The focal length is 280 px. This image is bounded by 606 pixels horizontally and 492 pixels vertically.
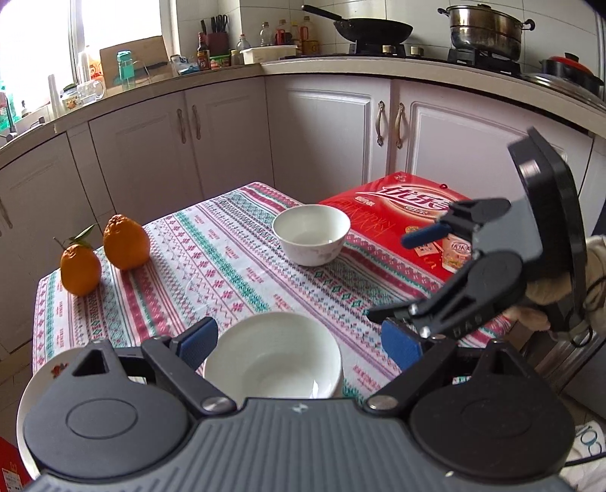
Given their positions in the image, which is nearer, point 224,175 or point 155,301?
point 155,301

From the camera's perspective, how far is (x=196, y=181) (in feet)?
3.65

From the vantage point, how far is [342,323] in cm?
32.4

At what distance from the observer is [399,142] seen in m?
0.79

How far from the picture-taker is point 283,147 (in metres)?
1.22

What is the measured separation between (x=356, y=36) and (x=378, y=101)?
0.35 m

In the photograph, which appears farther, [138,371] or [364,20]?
[364,20]

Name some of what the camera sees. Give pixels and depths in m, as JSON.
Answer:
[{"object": "single white bowl", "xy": [311, 234], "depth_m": 0.449}, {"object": "patterned tablecloth", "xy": [212, 257], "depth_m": 0.436}, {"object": "red box", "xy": [402, 220], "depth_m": 0.522}]

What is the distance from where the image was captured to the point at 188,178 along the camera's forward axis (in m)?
1.08

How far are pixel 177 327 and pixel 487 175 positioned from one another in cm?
77.8

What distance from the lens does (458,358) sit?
91 mm

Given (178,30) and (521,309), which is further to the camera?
(178,30)

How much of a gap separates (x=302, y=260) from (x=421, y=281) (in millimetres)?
170

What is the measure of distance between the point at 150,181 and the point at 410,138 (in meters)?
0.95

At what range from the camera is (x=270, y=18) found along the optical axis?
1.10 m

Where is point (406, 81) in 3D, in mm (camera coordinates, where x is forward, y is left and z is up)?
(654, -301, 494)

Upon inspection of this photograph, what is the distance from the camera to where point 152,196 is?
3.302ft

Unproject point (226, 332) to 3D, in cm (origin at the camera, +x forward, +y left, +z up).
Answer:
(23.2, 6.4, -6.8)
